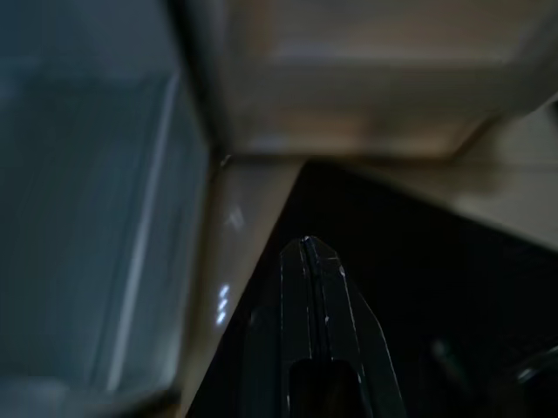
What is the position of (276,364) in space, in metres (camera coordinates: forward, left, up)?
(0.066, 0.000, -0.029)

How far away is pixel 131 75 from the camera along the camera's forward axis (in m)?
0.50

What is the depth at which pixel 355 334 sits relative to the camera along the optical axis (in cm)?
6.8

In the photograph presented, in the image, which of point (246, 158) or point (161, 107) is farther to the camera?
point (246, 158)

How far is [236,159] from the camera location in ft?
2.49

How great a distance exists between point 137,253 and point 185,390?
305 mm

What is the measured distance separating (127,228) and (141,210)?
27 millimetres

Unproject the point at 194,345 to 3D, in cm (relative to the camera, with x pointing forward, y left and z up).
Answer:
(61.1, 14.5, -23.9)

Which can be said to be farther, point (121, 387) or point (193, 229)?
point (193, 229)

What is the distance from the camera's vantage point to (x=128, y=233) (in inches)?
16.27

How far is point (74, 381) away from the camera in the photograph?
13.88 inches

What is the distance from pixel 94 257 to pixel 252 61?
319 mm

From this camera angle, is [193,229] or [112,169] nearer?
[112,169]

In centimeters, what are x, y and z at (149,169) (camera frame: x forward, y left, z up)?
(44.5, 16.4, 5.2)

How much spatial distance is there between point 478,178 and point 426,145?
0.14 m

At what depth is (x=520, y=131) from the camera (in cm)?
82.0

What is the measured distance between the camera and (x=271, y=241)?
0.69 meters

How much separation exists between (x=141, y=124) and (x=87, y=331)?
26.7 cm

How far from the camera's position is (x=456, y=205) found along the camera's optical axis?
2.496 feet

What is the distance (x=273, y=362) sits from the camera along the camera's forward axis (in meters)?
0.07

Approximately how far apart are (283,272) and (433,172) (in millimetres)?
796
